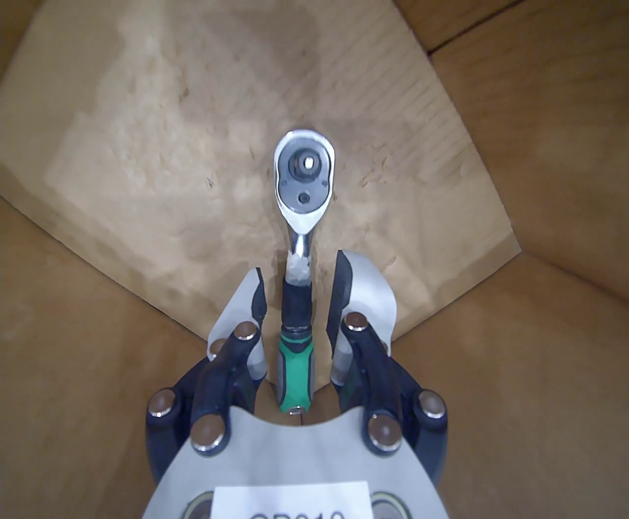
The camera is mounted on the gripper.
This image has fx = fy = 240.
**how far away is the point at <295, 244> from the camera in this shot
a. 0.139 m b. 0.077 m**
a. 0.139 m

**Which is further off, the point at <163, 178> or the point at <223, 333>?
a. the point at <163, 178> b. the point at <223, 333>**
a. the point at <163, 178>

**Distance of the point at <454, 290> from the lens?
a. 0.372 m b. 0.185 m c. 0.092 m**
b. 0.185 m

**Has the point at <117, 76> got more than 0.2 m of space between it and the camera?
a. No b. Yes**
a. No

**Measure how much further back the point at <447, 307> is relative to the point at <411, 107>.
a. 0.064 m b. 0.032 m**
a. 0.064 m

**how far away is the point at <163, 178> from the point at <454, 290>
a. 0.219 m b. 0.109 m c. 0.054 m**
a. 0.219 m

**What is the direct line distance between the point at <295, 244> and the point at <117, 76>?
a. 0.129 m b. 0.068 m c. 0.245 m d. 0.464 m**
a. 0.129 m

